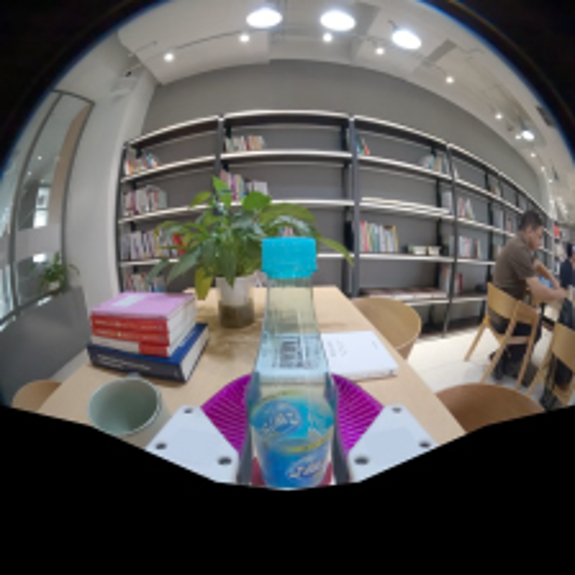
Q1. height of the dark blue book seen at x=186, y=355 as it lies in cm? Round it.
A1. 5

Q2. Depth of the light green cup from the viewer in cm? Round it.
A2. 19

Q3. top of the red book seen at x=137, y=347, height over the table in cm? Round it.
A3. 7

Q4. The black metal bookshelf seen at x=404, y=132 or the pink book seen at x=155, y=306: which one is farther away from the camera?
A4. black metal bookshelf

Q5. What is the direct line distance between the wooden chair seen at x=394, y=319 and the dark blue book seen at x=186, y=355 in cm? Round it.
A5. 72

